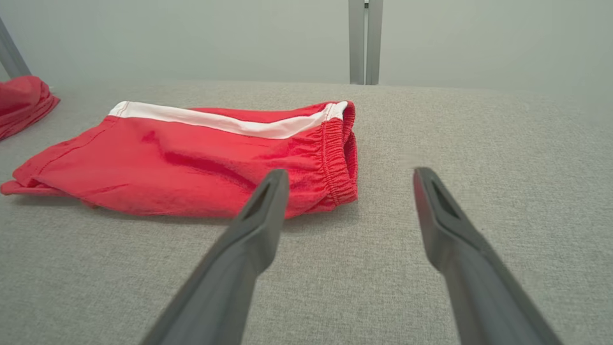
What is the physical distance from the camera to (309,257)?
0.236 m

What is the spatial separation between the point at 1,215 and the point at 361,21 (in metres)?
0.686

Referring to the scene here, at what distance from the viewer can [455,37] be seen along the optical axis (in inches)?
26.32

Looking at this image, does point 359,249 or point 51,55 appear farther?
point 51,55

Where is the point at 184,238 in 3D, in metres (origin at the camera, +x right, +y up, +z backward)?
(-0.095, -0.052, -0.261)

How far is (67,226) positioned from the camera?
28.7cm

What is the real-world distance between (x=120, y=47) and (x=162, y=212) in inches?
31.67

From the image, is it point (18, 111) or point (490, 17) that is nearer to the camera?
point (18, 111)

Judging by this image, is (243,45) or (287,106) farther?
(243,45)

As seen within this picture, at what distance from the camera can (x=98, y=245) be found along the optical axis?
268 mm

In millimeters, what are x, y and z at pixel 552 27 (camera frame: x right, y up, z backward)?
(532, 313, -602)

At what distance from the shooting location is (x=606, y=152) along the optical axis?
0.297 m

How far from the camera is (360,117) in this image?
381mm

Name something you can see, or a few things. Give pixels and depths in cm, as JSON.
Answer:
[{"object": "garment", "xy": [185, 161], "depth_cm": 29.0}]

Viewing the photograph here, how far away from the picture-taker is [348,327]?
7.87 inches

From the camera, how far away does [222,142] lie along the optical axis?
291mm

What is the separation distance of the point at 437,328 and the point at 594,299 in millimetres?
110

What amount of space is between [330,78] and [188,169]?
58.6cm
